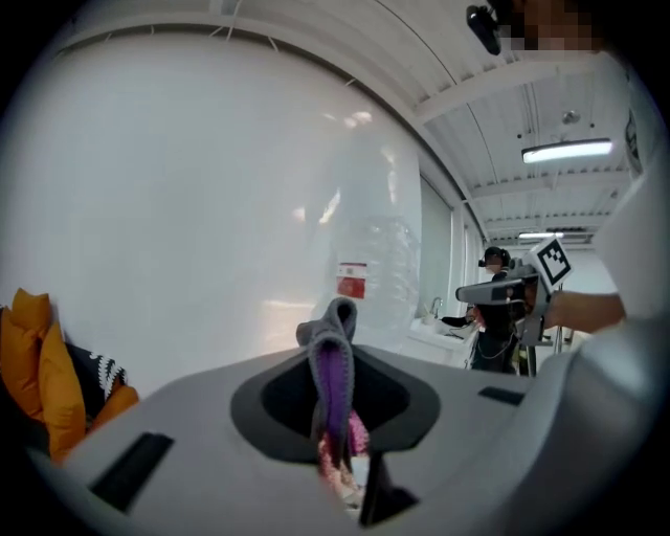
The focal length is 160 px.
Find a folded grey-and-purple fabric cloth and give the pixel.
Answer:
[333, 372]

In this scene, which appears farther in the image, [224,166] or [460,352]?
[460,352]

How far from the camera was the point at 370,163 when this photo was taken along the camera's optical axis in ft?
3.25

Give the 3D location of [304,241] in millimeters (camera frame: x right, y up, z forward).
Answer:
(-146, 127, 731)

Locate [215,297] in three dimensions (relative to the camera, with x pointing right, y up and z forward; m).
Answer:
(-0.466, -0.116, 0.525)

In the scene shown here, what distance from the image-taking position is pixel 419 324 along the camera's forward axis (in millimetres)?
1263

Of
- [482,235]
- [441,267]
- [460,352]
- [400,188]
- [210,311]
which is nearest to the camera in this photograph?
[210,311]

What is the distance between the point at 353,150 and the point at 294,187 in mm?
550

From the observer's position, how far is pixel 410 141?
136.7 centimetres

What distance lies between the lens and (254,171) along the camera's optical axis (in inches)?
23.62

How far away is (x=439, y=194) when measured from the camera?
2.12 metres

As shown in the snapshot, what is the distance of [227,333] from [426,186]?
2548 mm

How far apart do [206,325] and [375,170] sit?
132.7cm

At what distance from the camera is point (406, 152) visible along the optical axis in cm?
129.2

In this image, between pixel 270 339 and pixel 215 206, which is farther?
pixel 270 339

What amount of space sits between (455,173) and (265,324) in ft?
9.12

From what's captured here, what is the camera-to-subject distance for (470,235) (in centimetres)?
293.5

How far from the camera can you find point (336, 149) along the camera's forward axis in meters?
0.84
